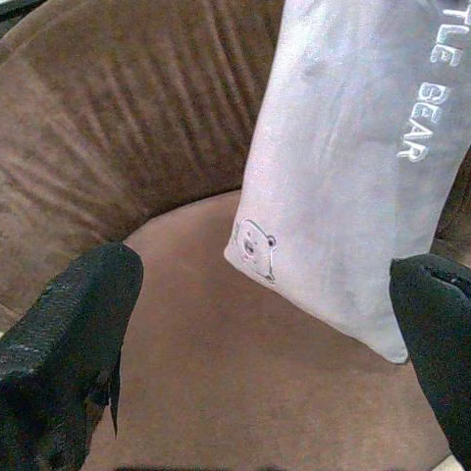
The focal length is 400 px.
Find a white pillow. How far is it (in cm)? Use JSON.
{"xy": [381, 85], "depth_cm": 35.2}
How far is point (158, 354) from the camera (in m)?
0.558
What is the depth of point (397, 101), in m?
0.351
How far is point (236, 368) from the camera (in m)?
0.517
